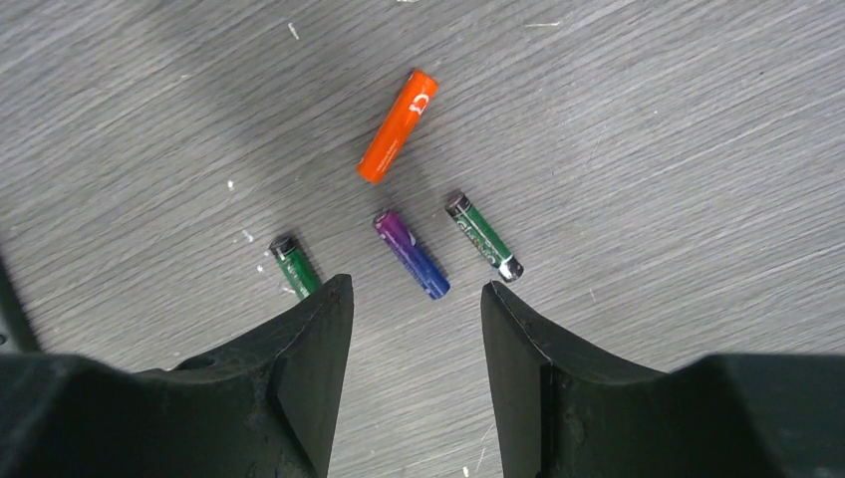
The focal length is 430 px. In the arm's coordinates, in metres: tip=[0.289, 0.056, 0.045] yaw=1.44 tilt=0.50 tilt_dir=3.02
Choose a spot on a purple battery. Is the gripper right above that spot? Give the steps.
Purple battery: at (392, 229)
Spot straight below the gripper: (417, 255)
Offset right in the image ≈ -0.011 m
Offset up in the image ≈ 0.012 m
Image right, in the arm's axes = (cos(yaw), sin(yaw)) = (cos(1.44), sin(1.44)) = (0.130, 0.991)
Image up, in the arm's axes = (-sin(yaw), cos(yaw)) = (-0.991, 0.130)
Move = offset right · image right + offset up · image up = -0.011 · (0.130, 0.991) + 0.012 · (-0.991, 0.130) = (-0.013, -0.009) m
New position = tip + move = (0.289, 0.056) + (-0.013, -0.009) = (0.276, 0.047) m
Distance to move = √((-0.013)² + (-0.009)²) = 0.016 m
Lined up (within 0.02 m)? 0.016 < 0.02, so yes
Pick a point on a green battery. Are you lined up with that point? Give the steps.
Green battery: at (464, 213)
Spot straight below the gripper: (417, 255)
Offset right in the image ≈ 0.018 m
Offset up in the image ≈ 0.018 m
Image right, in the arm's axes = (cos(yaw), sin(yaw)) = (cos(1.44), sin(1.44)) = (0.130, 0.991)
Image up, in the arm's axes = (-sin(yaw), cos(yaw)) = (-0.991, 0.130)
Move = offset right · image right + offset up · image up = 0.018 · (0.130, 0.991) + 0.018 · (-0.991, 0.130) = (-0.015, 0.020) m
New position = tip + move = (0.289, 0.056) + (-0.015, 0.020) = (0.274, 0.076) m
Distance to move = √((-0.015)² + 0.020²) = 0.025 m
Lined up (within 0.02 m)? 0.025 ≥ 0.02, so no
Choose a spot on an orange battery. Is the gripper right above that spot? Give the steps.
Orange battery: at (421, 87)
Spot straight below the gripper: (417, 255)
Offset right in the image ≈ 0.001 m
Offset up in the image ≈ 0.065 m
Image right, in the arm's axes = (cos(yaw), sin(yaw)) = (cos(1.44), sin(1.44)) = (0.130, 0.991)
Image up, in the arm's axes = (-sin(yaw), cos(yaw)) = (-0.991, 0.130)
Move = offset right · image right + offset up · image up = 0.001 · (0.130, 0.991) + 0.065 · (-0.991, 0.130) = (-0.064, 0.009) m
New position = tip + move = (0.289, 0.056) + (-0.064, 0.009) = (0.225, 0.065) m
Distance to move = √((-0.064)² + 0.009²) = 0.065 m
Lined up (within 0.02 m)? 0.065 ≥ 0.02, so no
